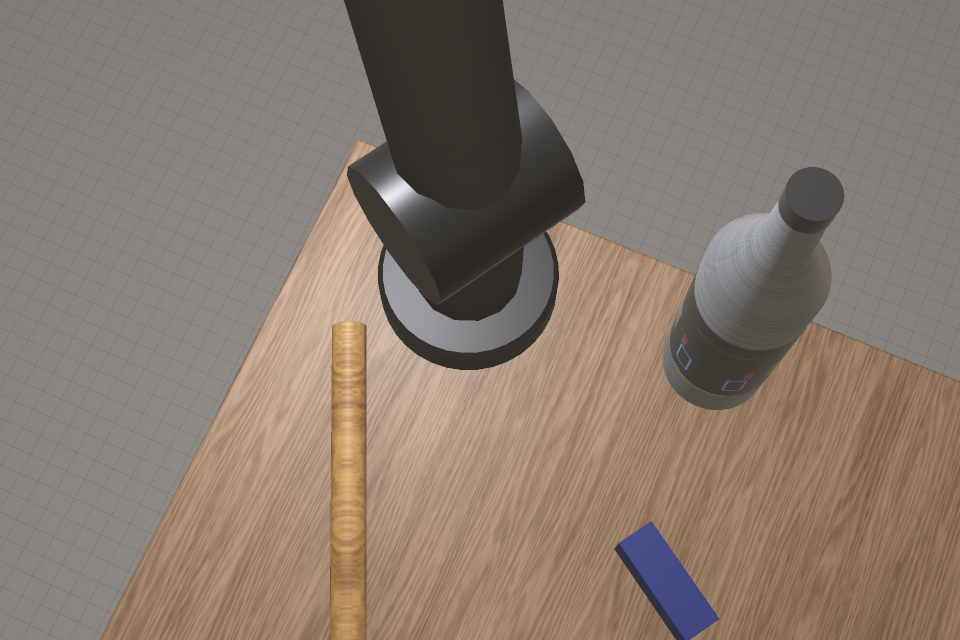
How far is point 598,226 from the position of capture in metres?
1.711

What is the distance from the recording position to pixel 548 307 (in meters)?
0.922

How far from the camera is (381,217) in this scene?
776 millimetres

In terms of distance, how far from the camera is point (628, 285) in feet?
3.155

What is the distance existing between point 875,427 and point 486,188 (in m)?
0.376

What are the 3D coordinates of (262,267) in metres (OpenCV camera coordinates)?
(-0.286, -0.069, 1.694)

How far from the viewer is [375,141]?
1750 millimetres

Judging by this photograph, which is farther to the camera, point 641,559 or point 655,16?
point 655,16

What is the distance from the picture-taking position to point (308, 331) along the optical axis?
3.121ft

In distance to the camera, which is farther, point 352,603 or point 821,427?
point 821,427

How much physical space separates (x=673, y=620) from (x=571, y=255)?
11.00 inches

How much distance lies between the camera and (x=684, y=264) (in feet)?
5.557

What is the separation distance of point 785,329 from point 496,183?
0.624 ft

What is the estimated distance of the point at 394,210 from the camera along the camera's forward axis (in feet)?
2.405

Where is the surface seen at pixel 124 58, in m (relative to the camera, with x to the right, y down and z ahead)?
(-0.494, -0.363, 1.791)

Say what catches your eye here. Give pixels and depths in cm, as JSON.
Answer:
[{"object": "bottle", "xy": [753, 295], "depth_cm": 73.7}]

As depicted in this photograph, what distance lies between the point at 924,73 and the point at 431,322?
1.134 metres
